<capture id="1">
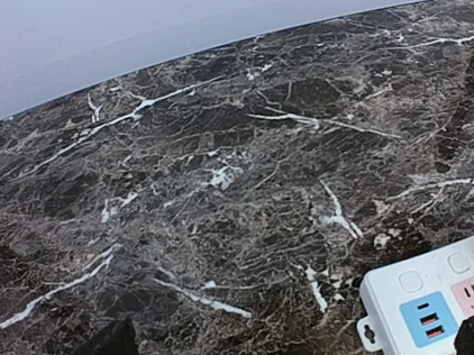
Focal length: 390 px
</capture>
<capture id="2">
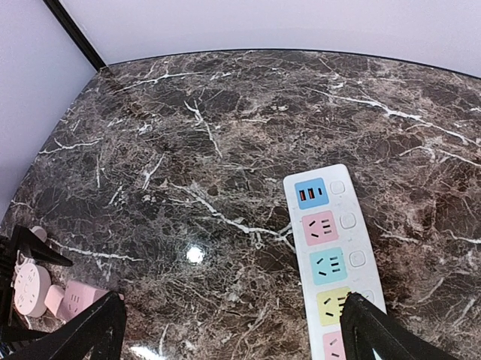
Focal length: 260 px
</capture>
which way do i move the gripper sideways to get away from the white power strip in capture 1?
left
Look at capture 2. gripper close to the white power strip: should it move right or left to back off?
left
